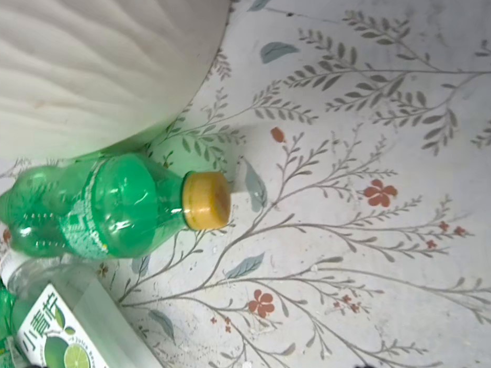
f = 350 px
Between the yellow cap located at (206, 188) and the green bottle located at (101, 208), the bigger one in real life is the green bottle.
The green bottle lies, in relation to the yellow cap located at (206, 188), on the left side of it in the image.
